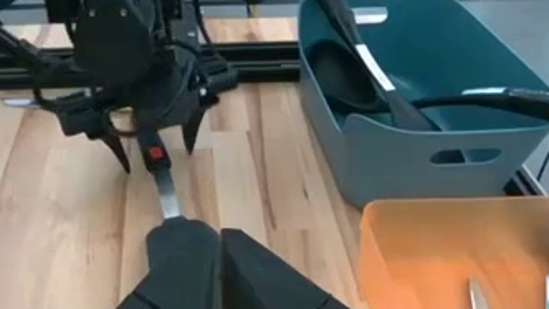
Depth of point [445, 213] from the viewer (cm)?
48.7 cm
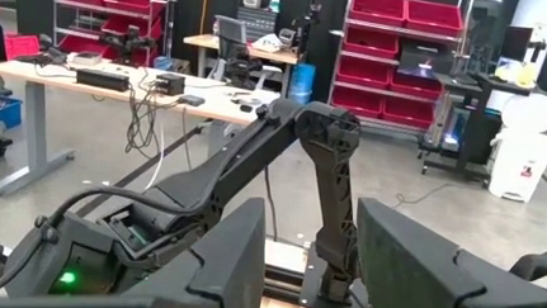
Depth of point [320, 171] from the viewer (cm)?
59.0 cm
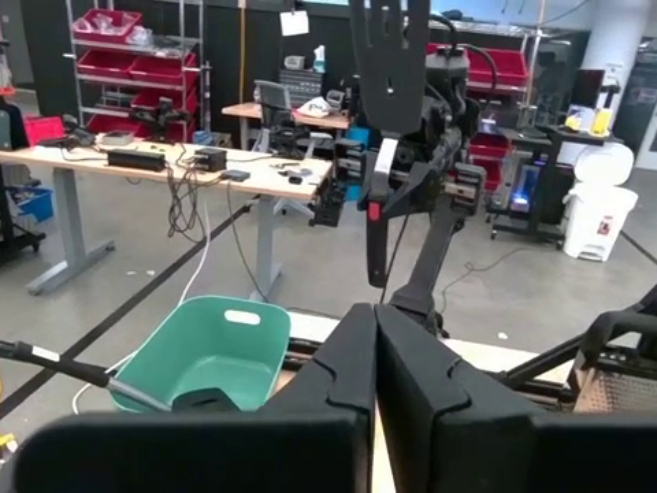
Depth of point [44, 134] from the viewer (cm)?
230.3 cm
